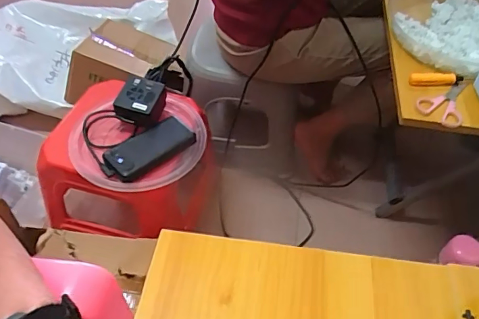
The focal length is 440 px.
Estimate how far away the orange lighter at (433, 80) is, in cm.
65.1
